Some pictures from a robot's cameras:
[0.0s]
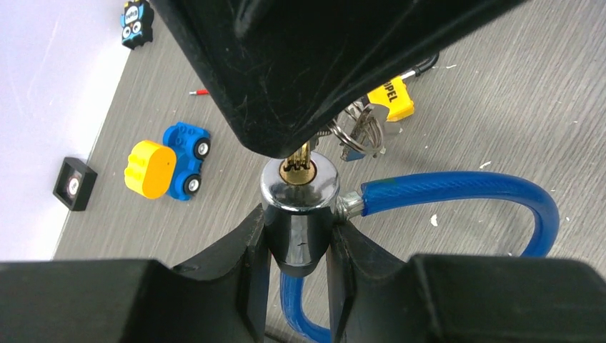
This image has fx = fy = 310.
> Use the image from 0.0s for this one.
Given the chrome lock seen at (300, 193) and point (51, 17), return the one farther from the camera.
point (51, 17)
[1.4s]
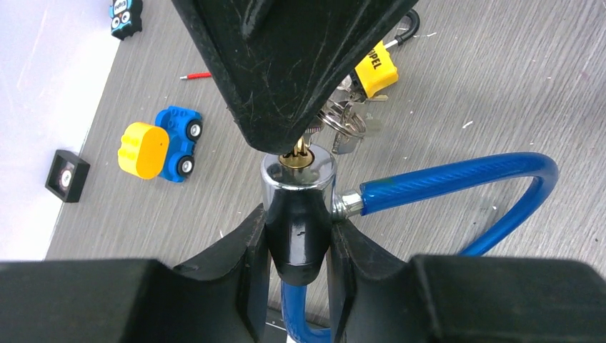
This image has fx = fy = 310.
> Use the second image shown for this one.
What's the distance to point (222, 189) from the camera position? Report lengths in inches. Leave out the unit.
15.2
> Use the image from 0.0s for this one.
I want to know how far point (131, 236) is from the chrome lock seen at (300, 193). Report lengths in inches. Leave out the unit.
17.7
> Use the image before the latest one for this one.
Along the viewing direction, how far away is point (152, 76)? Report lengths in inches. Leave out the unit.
18.3
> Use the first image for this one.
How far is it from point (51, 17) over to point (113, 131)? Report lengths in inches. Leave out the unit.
6.7
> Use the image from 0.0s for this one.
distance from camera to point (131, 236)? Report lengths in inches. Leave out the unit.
17.9
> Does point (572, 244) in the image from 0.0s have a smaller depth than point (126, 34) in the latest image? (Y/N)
Y.
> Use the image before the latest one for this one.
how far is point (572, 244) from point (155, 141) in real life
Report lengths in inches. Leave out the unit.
19.1
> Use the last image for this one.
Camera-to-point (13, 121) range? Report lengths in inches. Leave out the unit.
17.7
